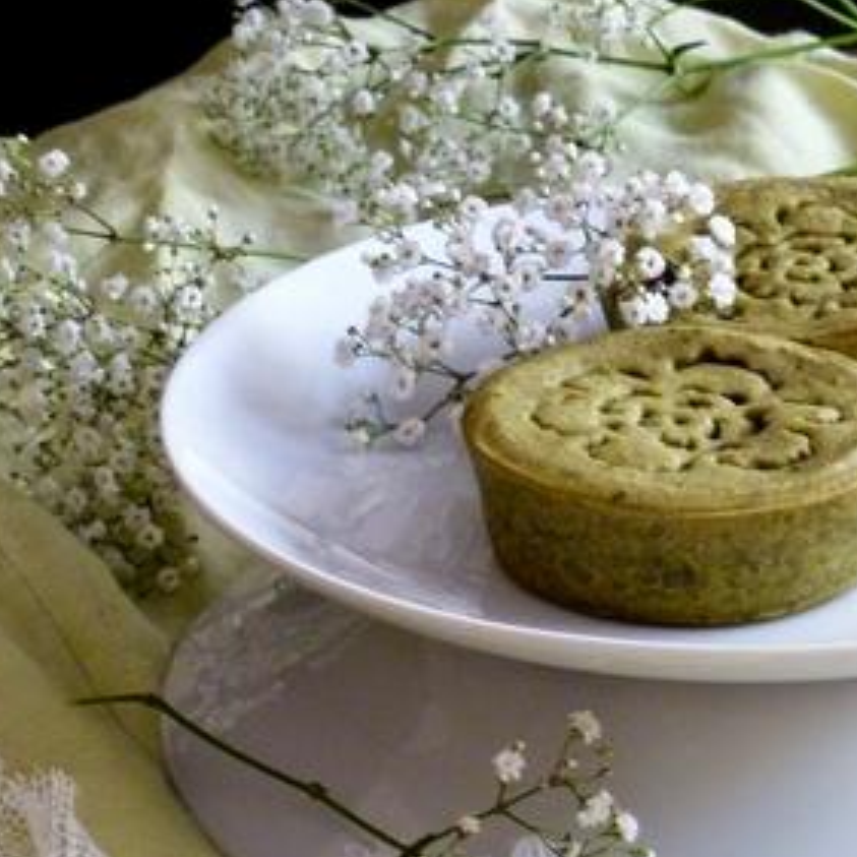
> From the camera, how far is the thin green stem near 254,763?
approx. 786 millimetres
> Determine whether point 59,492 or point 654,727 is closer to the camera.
point 654,727
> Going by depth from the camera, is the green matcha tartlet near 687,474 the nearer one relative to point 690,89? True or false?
true
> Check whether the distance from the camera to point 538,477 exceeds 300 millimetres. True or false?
true
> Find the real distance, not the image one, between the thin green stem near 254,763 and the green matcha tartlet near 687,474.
approx. 91 millimetres
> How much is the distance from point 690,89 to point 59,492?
approx. 246 millimetres
